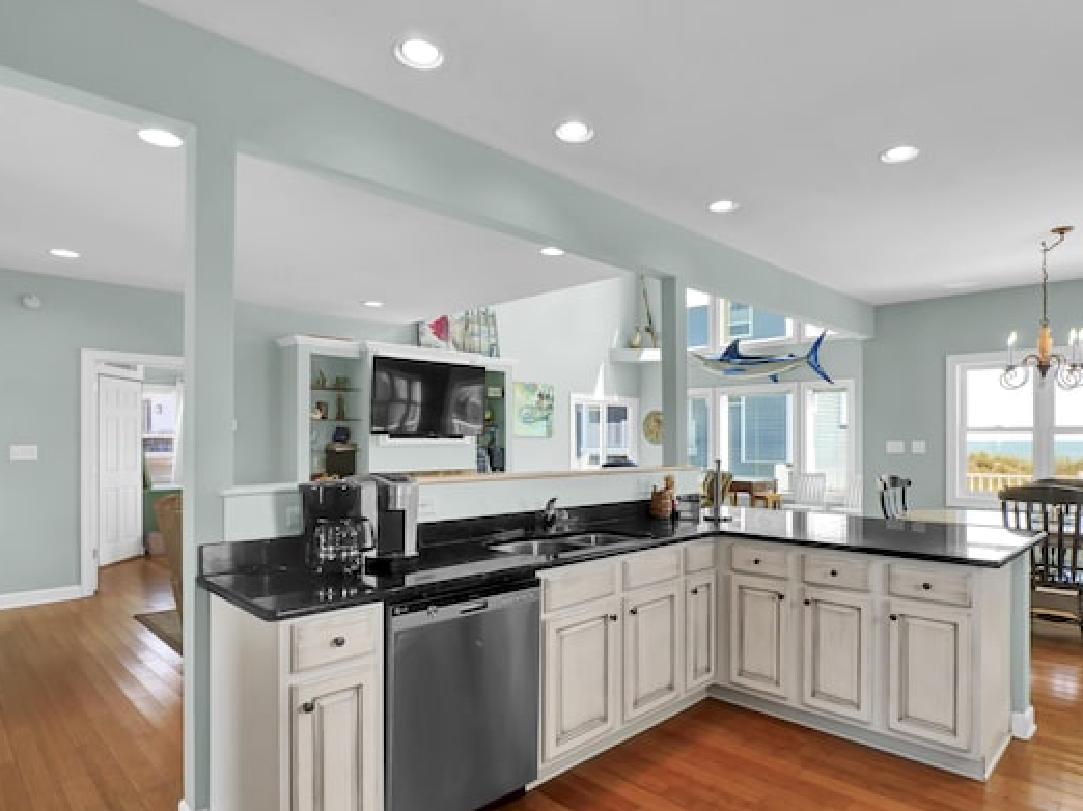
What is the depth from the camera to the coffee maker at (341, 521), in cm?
225.4
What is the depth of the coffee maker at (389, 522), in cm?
234.2
